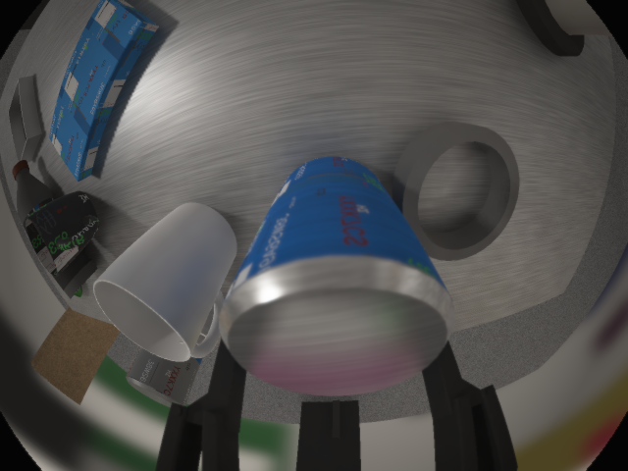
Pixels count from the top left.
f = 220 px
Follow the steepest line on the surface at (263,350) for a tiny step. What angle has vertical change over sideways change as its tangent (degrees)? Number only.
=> 0
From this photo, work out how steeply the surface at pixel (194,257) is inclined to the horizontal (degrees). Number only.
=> 89
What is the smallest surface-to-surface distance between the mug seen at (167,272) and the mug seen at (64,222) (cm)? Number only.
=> 7.0
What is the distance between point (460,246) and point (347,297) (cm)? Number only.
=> 13.8
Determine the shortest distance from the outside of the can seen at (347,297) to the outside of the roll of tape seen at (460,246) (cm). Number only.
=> 0.6
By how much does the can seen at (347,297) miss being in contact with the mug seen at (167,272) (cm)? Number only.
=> 3.9
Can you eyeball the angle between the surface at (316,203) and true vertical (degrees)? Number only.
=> 0
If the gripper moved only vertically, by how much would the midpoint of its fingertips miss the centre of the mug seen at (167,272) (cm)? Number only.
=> 10.8
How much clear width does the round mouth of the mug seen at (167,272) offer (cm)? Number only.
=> 6.9
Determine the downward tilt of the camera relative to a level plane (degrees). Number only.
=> 59
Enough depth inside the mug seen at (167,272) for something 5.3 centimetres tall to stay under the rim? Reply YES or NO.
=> YES.
